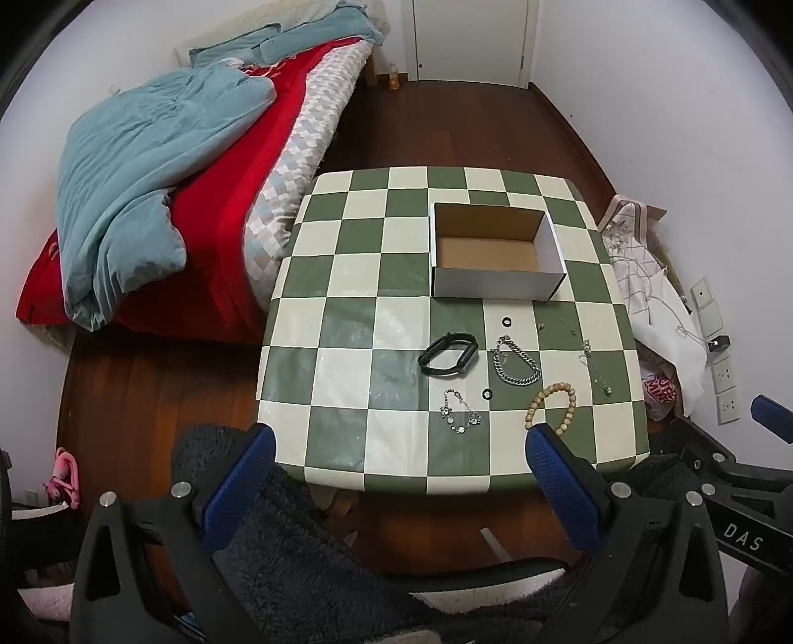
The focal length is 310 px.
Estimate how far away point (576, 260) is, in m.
0.44
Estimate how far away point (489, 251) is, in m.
0.46
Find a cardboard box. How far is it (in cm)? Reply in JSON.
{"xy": [485, 251], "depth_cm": 45.6}
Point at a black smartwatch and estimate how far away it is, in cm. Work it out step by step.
Location: (452, 338)
Endpoints: (420, 354), (475, 354)
Apparent size = 475 - 420 = 55 px
True size: about 6.8 cm
Depth = focal length * true size / apparent size = 310 * 6.8 / 55 = 38.3 cm
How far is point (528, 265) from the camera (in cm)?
44.1
